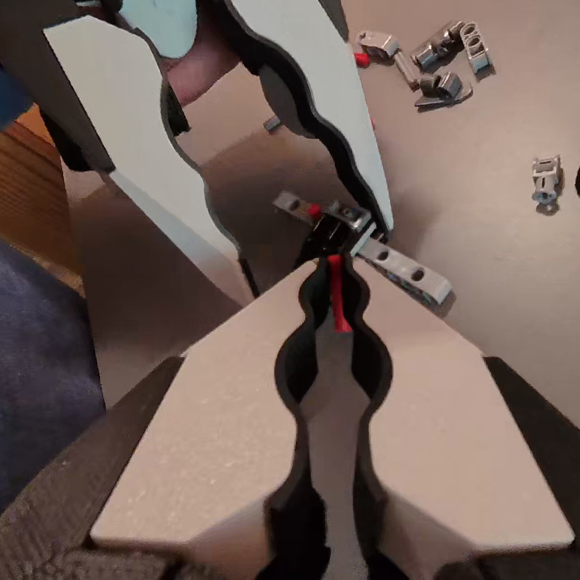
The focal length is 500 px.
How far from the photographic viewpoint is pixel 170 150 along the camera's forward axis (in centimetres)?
15.7

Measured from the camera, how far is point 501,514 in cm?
6.3

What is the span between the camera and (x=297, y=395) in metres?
0.11

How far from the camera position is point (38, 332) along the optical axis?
0.848 ft

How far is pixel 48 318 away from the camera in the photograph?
0.893 feet

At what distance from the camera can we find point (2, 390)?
21.6 cm

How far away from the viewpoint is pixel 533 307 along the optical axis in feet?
0.49

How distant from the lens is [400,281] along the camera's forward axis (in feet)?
0.58
